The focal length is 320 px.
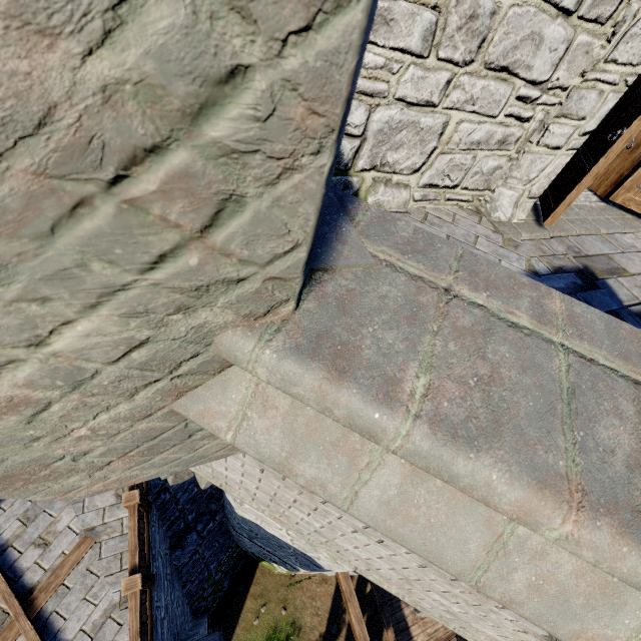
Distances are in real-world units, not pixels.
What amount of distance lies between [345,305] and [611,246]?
5.02 metres

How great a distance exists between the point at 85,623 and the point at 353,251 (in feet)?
25.1

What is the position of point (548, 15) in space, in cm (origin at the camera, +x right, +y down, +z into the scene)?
(179, -239, 251)

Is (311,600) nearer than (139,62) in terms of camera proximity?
No

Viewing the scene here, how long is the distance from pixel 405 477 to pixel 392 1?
2839mm

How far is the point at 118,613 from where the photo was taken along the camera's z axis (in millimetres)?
5352

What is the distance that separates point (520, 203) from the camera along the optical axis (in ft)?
12.6

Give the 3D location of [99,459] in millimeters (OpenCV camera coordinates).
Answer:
(-894, 561, 1297)

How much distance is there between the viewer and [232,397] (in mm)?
1084

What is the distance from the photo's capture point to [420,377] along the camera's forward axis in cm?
94

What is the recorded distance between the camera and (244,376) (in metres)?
1.07

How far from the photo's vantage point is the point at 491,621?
6.64ft

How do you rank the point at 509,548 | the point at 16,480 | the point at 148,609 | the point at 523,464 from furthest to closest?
the point at 148,609 → the point at 16,480 → the point at 509,548 → the point at 523,464

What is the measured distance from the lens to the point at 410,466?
1.00 m

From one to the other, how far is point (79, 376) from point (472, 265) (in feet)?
4.67

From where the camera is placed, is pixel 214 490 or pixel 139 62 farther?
pixel 214 490

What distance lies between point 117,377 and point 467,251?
1.40m

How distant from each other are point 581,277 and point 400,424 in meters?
3.94

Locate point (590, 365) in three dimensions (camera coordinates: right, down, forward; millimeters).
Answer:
(955, 158, 1134)

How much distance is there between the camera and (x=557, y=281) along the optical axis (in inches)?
134

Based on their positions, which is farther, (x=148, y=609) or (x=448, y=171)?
(x=148, y=609)

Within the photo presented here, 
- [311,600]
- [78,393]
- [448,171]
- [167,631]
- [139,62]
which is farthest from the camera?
[311,600]

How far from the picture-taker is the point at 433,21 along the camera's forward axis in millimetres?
2289
